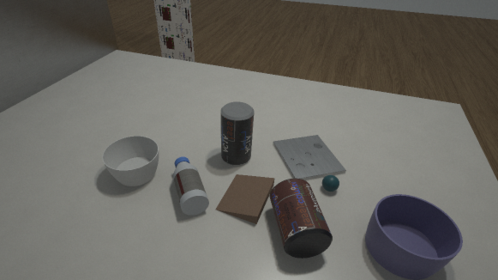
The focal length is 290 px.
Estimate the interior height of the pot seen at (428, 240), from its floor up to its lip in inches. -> 2.3 inches
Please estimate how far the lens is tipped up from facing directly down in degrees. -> 53 degrees
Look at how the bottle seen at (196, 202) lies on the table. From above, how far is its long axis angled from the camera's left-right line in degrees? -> 68 degrees
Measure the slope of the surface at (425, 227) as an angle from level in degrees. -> 84 degrees
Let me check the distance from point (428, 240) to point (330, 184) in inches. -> 6.9 inches
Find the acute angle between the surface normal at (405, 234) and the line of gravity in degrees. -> 0 degrees
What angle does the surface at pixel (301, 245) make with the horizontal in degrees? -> 90 degrees
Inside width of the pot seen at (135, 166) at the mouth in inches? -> 4.1 inches
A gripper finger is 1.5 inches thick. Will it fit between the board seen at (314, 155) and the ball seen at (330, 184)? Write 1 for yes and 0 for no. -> 0
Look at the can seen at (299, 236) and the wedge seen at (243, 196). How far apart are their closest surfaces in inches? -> 0.4 inches
